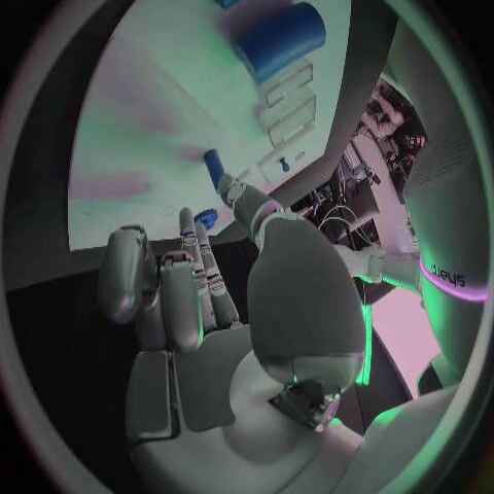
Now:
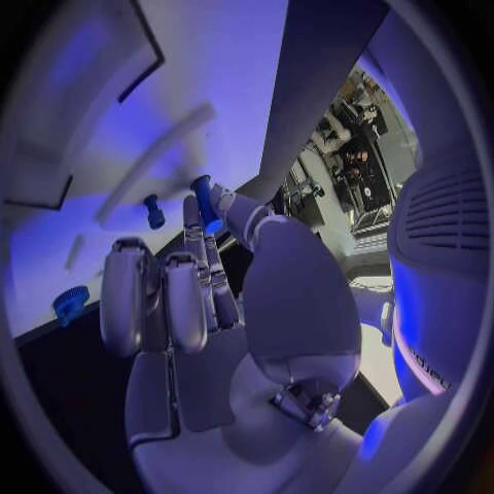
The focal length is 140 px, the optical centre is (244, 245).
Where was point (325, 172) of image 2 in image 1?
[381, 158]
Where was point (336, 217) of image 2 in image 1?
[392, 207]
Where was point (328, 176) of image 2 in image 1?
[384, 162]
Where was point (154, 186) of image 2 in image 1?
[285, 154]
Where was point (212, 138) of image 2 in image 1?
[308, 136]
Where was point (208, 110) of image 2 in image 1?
[309, 126]
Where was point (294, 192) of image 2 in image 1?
[349, 177]
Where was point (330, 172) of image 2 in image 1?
[386, 158]
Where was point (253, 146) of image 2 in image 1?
[322, 139]
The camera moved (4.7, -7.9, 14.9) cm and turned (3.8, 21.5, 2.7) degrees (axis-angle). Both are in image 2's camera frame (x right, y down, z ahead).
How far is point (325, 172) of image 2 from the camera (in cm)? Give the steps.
Match in image 1: (381, 158)
Lens distortion: too large to triangulate
Depth by eye ≈ 238.0 cm
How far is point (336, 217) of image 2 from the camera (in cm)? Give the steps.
Match in image 1: (392, 207)
Lens distortion: too large to triangulate
Depth by eye ≈ 256.3 cm
